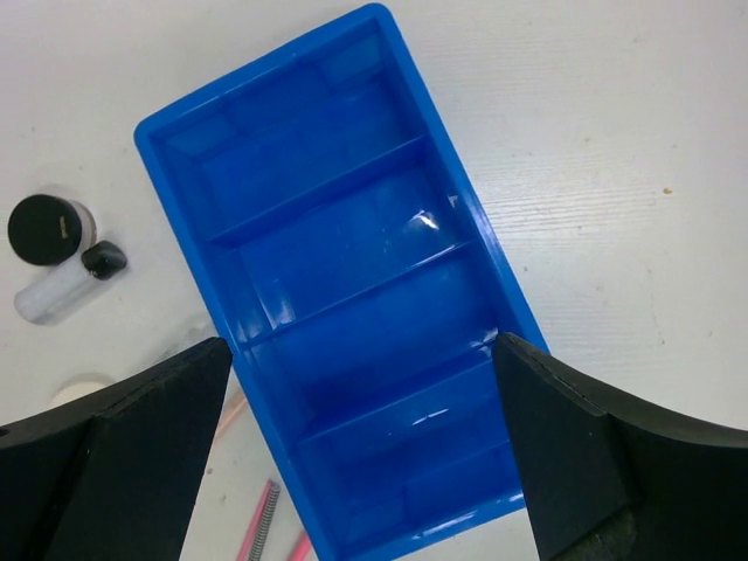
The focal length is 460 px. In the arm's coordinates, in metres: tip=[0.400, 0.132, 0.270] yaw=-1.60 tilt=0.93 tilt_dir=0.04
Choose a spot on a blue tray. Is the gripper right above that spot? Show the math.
Blue tray: at (352, 271)
Going straight down, the gripper lands at: (397, 321)
Offset right in the image ≈ -0.037 m
Offset up in the image ≈ 0.042 m
Image right, in the arm's axes = (cos(yaw), sin(yaw)) = (cos(-1.60), sin(-1.60)) = (-0.029, -1.000)
Image up, in the arm's axes = (-sin(yaw), cos(yaw)) = (1.000, -0.029)
Move = offset right × image right + offset up × image up = -0.037 × (-0.029, -1.000) + 0.042 × (1.000, -0.029) = (0.043, 0.036) m
Target = tip + move = (0.400, 0.132) + (0.043, 0.036) = (0.443, 0.168) m
Length of the move = √(0.043² + 0.036²) = 0.056 m
Lined up (within 0.02 m)? 0.056 ≥ 0.02, so no
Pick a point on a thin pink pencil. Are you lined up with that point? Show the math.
Thin pink pencil: at (258, 513)
Going straight down, the gripper lands at: (397, 321)
Offset right in the image ≈ -0.123 m
Offset up in the image ≈ -0.166 m
Image right, in the arm's axes = (cos(yaw), sin(yaw)) = (cos(-1.60), sin(-1.60)) = (-0.029, -1.000)
Image up, in the arm's axes = (-sin(yaw), cos(yaw)) = (1.000, -0.029)
Move = offset right × image right + offset up × image up = -0.123 × (-0.029, -1.000) + (-0.166) × (1.000, -0.029) = (-0.162, 0.128) m
Target = tip + move = (0.400, 0.132) + (-0.162, 0.128) = (0.238, 0.260) m
Length of the move = √((-0.162)² + 0.128²) = 0.206 m
Lined up (within 0.02 m)? 0.206 ≥ 0.02, so no
